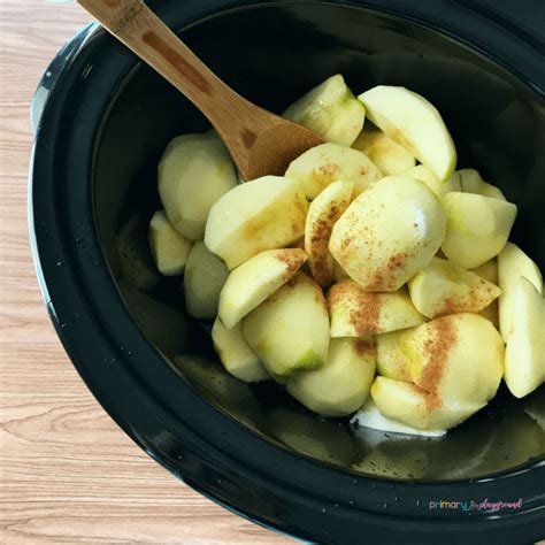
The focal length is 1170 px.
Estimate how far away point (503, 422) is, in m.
0.681
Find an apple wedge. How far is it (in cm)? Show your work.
Position in the image: (389, 233)
Endpoints: (348, 275), (431, 191)
Apparent size = √((431 − 348)² + (275 − 191)²) = 118 px
Actual size ≈ 6.5 cm
Depth = focal length × actual size ÷ apparent size = 1170 × 6.5 ÷ 118 = 64.4 cm
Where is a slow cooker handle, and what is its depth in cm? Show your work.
Position in the image: (58, 70)
Endpoints: (30, 122), (90, 23)
Apparent size = √((90 − 30)² + (122 − 23)²) = 116 px
Actual size ≈ 6.3 cm
Depth = focal length × actual size ÷ apparent size = 1170 × 6.3 ÷ 116 = 63.5 cm
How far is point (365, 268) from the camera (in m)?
0.655
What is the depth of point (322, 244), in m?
0.674
